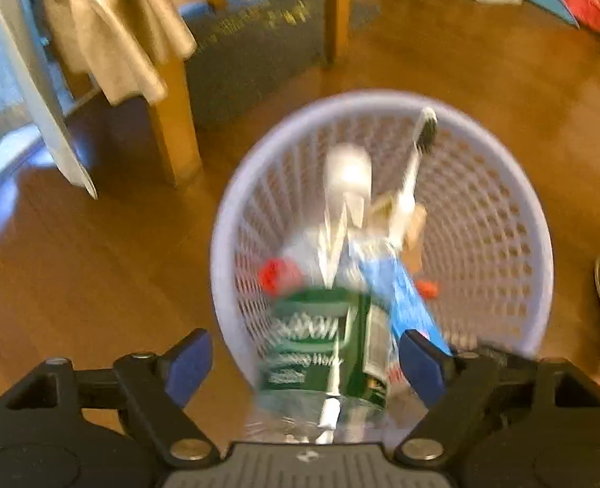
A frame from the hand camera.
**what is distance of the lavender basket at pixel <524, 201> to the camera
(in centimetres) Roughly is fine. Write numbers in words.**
Twenty-five centimetres.

